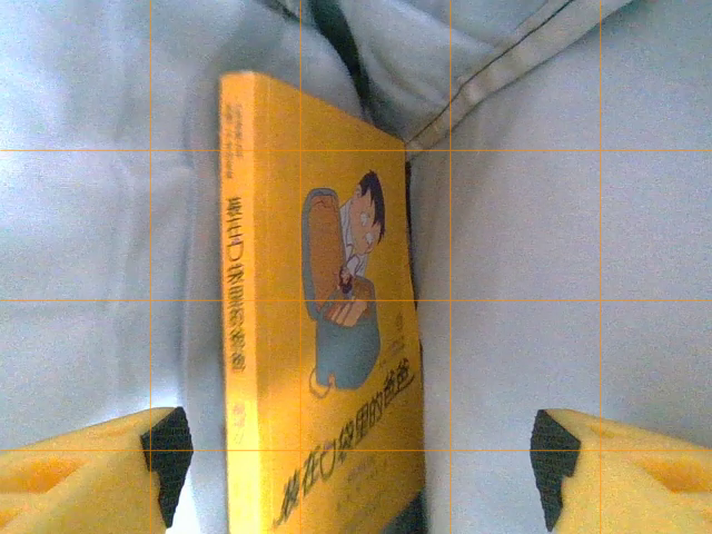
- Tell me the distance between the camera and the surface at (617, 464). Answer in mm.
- 67 millimeters.
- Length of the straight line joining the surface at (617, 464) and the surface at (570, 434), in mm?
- 12 millimeters.
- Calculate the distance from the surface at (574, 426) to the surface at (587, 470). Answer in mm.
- 9 millimeters.
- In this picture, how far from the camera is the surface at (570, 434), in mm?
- 78 millimeters.
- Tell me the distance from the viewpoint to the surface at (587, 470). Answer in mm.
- 73 millimeters.
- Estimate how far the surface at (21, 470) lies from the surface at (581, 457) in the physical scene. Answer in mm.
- 91 millimeters.
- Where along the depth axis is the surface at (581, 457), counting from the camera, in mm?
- 75 millimeters.
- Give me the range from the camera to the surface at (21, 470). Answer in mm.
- 68 millimeters.
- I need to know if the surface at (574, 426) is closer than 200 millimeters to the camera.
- Yep.
